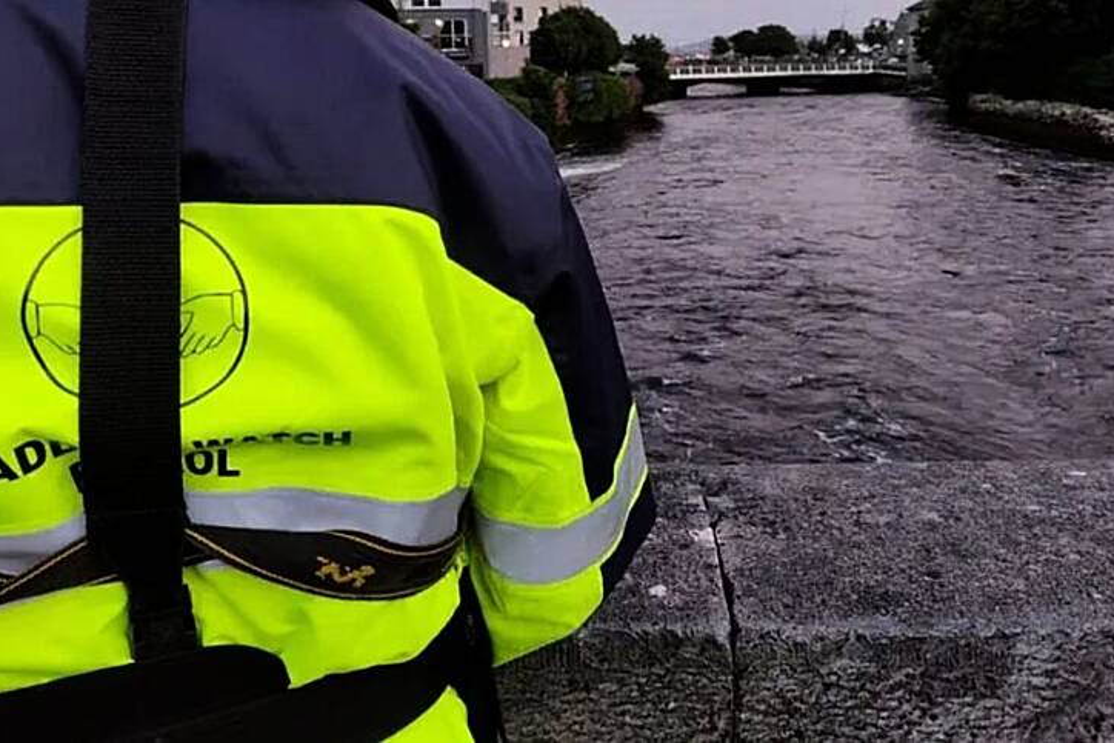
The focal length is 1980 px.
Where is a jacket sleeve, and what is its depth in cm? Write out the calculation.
Pixel: (531, 373)
Edge pixels: (480, 82), (577, 626)
Apparent span = √((577 − 480)² + (626 − 82)²) = 553 px
Physical span ≈ 41.9 cm
Distance from the camera = focal length × physical span / apparent span = 1980 × 41.9 / 553 = 150.0 cm
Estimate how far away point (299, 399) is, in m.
1.358
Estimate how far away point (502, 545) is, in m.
1.571
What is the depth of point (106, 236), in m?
1.307
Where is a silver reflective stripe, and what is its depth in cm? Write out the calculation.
Pixel: (330, 513)
Edge pixels: (185, 500), (459, 522)
Apparent span = √((459 − 185)² + (522 − 500)²) = 275 px
Physical span ≈ 19.6 cm
Distance from the camera = focal length × physical span / apparent span = 1980 × 19.6 / 275 = 141.1 cm
